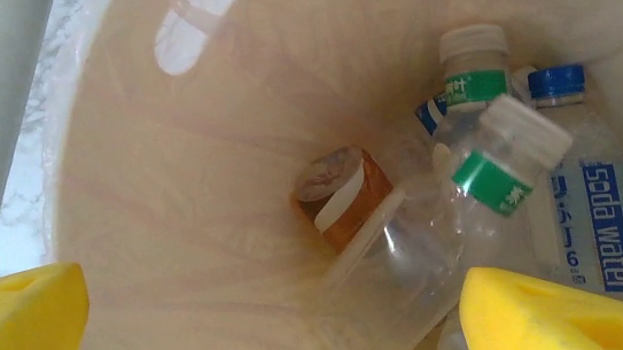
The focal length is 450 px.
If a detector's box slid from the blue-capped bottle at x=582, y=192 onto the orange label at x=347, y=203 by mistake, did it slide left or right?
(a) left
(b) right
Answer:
(a) left
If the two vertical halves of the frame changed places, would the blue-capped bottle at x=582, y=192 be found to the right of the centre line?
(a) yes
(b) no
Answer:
(b) no
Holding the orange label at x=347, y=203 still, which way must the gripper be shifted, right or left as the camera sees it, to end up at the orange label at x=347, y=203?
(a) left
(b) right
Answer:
(b) right
